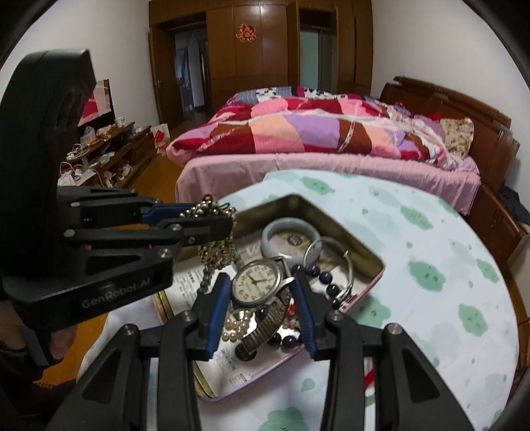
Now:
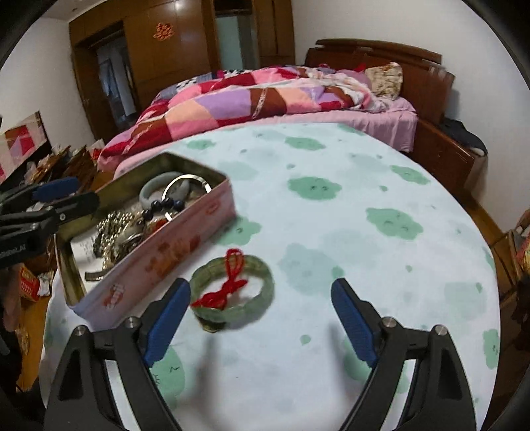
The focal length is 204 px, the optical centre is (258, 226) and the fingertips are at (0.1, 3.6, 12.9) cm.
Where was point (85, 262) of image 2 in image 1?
[185, 306]
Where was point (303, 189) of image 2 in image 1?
[420, 275]
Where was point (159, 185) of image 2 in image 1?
[281, 229]
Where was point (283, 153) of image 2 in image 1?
[400, 225]
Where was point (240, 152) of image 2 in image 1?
[361, 211]
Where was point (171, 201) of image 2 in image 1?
[317, 271]
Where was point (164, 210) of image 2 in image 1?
[308, 278]
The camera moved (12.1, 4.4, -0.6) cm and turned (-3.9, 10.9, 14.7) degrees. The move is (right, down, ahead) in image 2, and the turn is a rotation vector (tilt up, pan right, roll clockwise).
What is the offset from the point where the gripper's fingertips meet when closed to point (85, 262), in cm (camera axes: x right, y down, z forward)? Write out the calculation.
Match in image 1: (185, 306)
Lens distortion: too large to triangulate
Depth by eye: about 17.2 cm
Right of the camera: about -20.3 cm
Down from the camera: about 4.2 cm
From the fingertips = (right, down, depth) - fingertips = (-20.3, 4.2, 17.2) - (0.1, 3.6, 12.9) = (-20.4, 0.6, 4.3) cm
Between the fingers? no
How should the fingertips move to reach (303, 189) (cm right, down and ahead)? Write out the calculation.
Match in image 1: (420, 275)
Lens distortion: too large to triangulate
Depth by eye: about 23.9 cm
Right of the camera: about 5.4 cm
Down from the camera: about -4.5 cm
From the fingertips = (right, down, depth) - fingertips = (5.4, -4.5, 23.9) - (0.1, 3.6, 12.9) = (5.3, -8.1, 11.0) cm
Between the fingers? no
